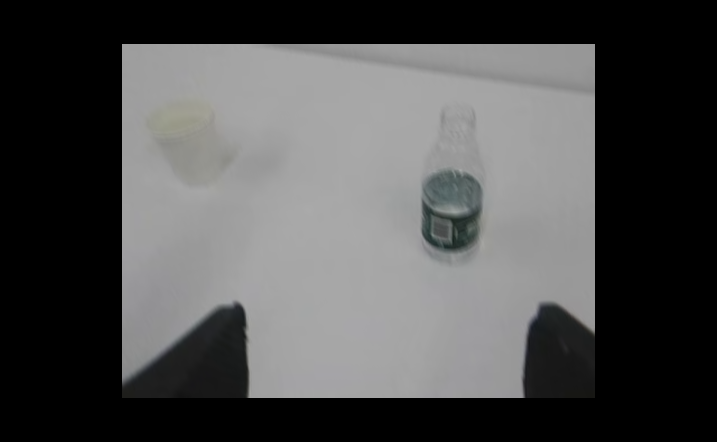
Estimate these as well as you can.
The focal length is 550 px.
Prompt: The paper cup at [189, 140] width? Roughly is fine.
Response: 68 millimetres

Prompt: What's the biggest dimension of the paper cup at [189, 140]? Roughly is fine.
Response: 101 millimetres

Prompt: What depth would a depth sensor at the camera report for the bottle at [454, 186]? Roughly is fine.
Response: 497 millimetres

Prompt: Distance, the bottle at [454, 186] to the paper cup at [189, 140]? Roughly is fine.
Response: 308 millimetres

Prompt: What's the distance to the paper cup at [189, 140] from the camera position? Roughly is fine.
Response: 613 millimetres

